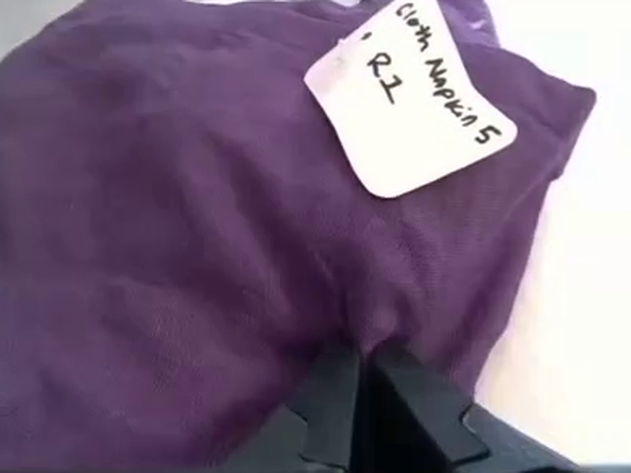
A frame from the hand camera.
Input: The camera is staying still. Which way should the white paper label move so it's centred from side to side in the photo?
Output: left
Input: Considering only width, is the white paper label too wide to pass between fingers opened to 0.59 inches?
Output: yes
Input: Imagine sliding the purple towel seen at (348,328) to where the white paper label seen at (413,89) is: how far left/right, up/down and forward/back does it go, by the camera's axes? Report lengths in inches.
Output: right by 0.6, then up by 2.1, then forward by 0.6
